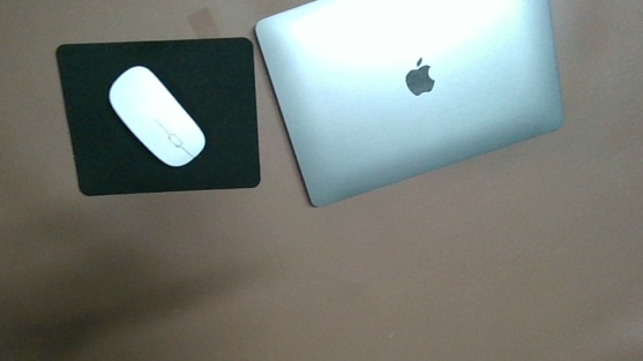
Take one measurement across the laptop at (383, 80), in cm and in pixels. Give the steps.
Actual span ≈ 30.4 cm
Opposite edges: (281, 114), (551, 26)
Span in pixels = sqrt((551 - 281)^2 + (114 - 26)^2) = 284 px
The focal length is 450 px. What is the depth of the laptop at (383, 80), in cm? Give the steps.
Distance = focal length * actual span / span in pixels = 450 * 30.4 / 284 = 48.2 cm
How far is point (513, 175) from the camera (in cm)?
52.9
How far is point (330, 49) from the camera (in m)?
0.468
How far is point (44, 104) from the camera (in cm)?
47.6
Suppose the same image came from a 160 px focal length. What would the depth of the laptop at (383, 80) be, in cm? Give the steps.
Distance = focal length * actual span / span in pixels = 160 * 30.4 / 284 = 17.1 cm
